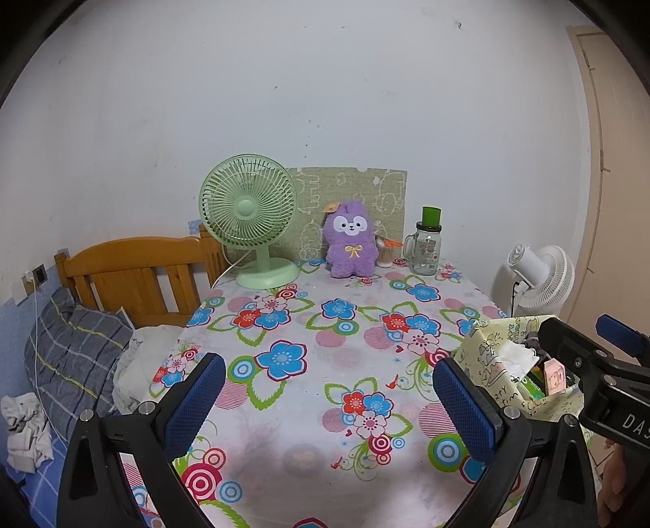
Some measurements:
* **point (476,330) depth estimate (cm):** 28.2
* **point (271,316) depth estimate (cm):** 49.8
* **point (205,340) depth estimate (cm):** 42.1
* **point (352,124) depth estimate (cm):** 60.8
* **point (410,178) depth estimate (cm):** 68.4
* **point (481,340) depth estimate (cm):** 26.5
